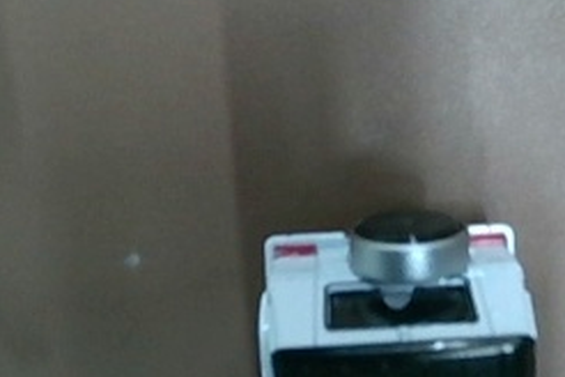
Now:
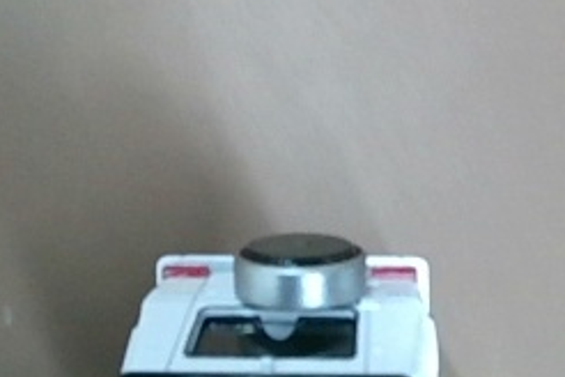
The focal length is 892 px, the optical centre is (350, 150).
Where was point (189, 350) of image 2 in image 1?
moved
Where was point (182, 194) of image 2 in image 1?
[466, 195]
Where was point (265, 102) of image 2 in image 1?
out of view
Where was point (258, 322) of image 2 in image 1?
moved
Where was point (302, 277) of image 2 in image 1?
moved
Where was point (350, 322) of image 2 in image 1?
moved
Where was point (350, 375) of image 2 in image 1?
moved
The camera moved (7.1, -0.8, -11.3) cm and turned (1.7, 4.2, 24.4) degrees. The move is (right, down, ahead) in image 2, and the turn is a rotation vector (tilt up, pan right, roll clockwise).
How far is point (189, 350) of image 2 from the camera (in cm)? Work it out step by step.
In image 1: it moved, so can't triangulate
Depth by eye ≈ 14.2 cm
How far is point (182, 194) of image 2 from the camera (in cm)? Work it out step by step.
In image 1: (466, 195)
Lens distortion: small
With the camera's turn undone = (466, 195) rotated by (-1.7, -4.2, -24.4) degrees = (416, 182)
Disparity in x = 416 - 182 = 234 px
Pixels from centre = 416 - 350 = 66 px
Depth = (focal length * move right - pixels from centre * move ahead) / disparity = (892 * 7.1 - 66 * (-11.3)) / 234 = (6333.2 - (-745.8)) / 234 = 7079 / 234 = 30.3 cm
